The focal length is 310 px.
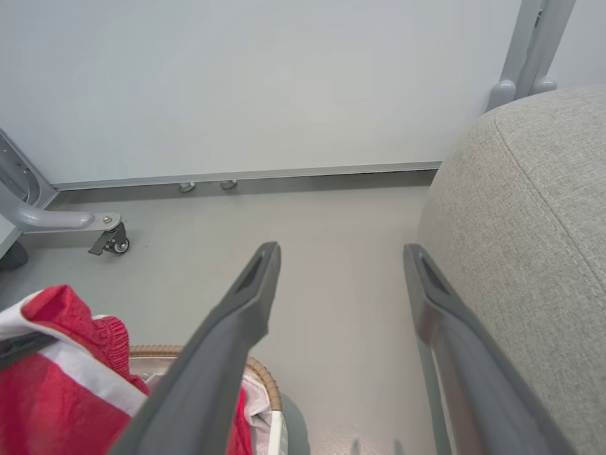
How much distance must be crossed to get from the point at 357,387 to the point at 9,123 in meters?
0.793

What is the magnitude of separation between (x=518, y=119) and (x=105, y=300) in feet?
2.242

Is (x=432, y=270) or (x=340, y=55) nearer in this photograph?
(x=432, y=270)

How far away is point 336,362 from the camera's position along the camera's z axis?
45.0 cm

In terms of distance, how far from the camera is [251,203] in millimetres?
713

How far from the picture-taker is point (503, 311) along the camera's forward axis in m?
0.187

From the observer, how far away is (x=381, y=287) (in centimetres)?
51.8

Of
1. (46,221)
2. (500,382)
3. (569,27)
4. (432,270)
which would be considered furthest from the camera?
(46,221)

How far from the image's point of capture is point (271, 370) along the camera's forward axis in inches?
18.08

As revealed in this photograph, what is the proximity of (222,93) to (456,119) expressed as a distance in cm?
41.4

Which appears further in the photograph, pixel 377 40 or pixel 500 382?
pixel 377 40

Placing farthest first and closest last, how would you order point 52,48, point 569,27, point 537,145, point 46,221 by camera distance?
point 46,221, point 52,48, point 569,27, point 537,145

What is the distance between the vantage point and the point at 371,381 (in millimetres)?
423

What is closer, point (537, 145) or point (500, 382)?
point (500, 382)

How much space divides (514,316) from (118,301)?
621 millimetres

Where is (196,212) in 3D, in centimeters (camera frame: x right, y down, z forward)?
(-24.0, -3.5, 72.3)

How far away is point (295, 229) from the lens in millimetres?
640

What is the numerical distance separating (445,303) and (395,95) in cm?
51.5

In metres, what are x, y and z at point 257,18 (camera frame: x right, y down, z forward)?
(-0.065, -0.303, 0.451)

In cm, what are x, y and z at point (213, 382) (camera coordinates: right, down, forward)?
(-1.8, 3.2, 6.6)

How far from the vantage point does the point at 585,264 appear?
0.496 ft

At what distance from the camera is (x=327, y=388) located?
42.8 cm

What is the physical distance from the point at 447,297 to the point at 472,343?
0.050 ft
